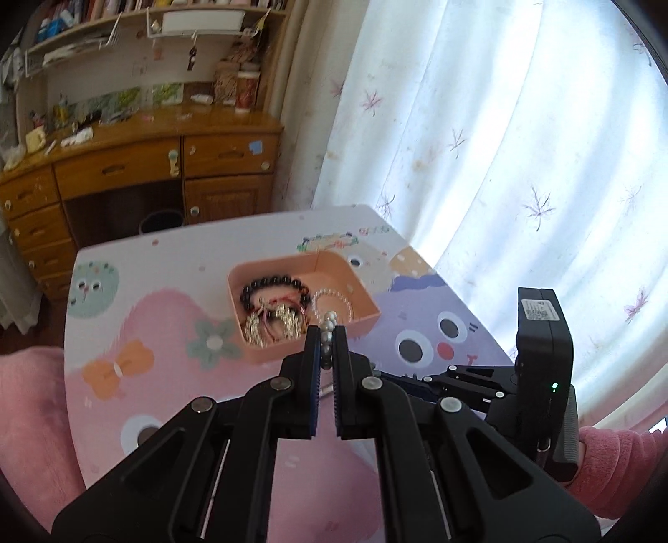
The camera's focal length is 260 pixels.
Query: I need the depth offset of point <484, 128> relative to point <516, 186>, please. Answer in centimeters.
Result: Relative to point <516, 186>, point <484, 128> is further back by 6.3 centimetres.
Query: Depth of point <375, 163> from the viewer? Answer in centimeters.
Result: The camera is separated from point <375, 163> by 60.4 centimetres.
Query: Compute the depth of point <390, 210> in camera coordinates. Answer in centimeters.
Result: Point <390, 210> appears at a camera distance of 58.6 centimetres.
